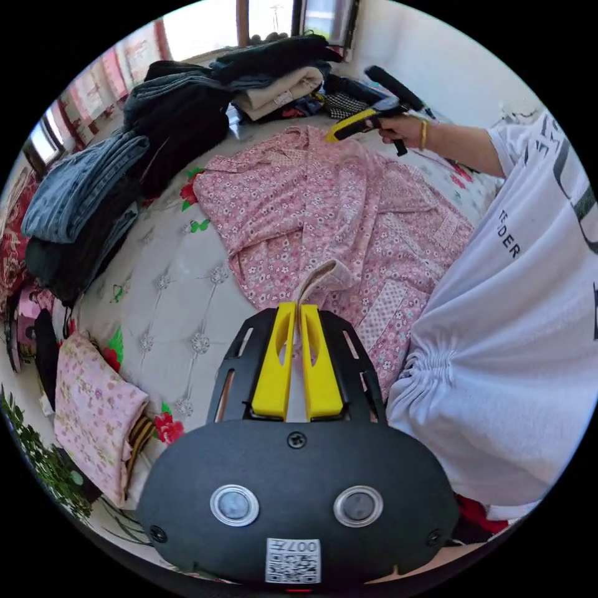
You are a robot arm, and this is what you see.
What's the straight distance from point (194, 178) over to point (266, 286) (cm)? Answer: about 41 cm
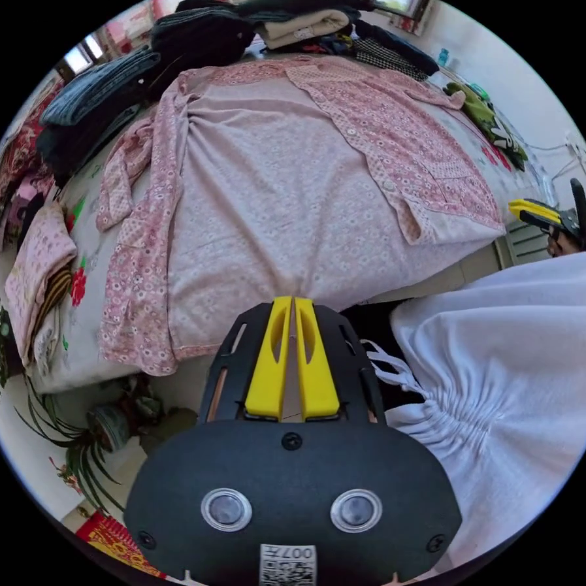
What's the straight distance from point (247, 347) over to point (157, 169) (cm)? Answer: about 28 cm
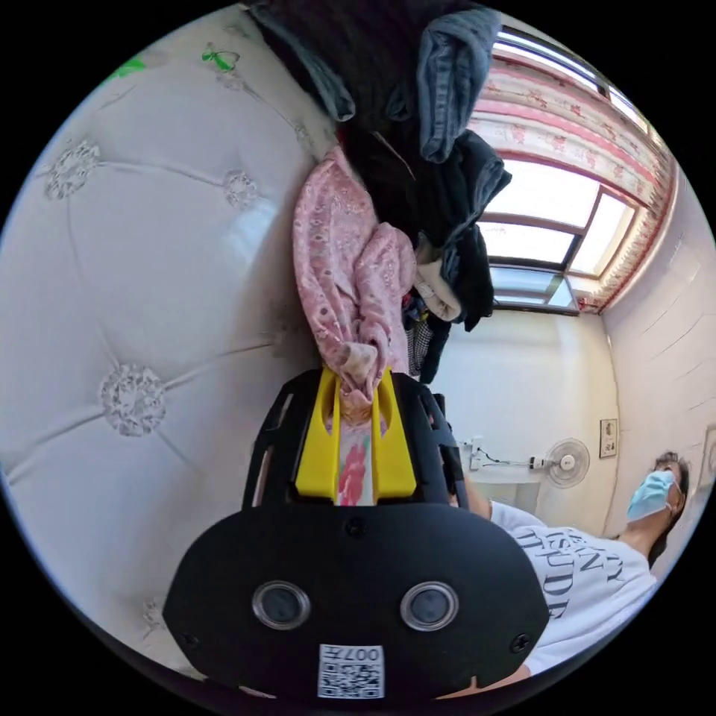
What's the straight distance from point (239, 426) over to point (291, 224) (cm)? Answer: about 18 cm
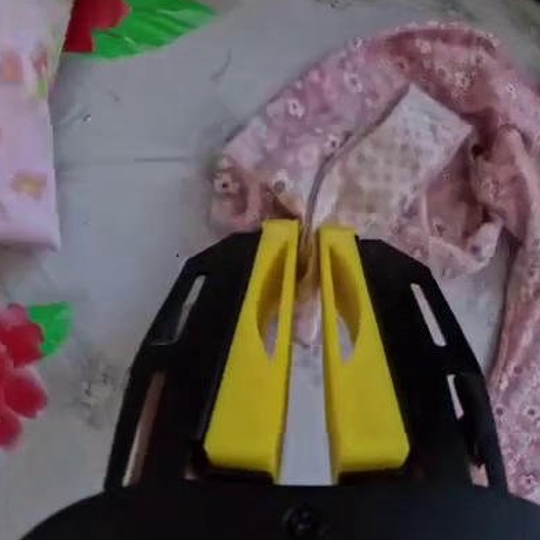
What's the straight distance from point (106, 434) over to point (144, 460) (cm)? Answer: about 15 cm
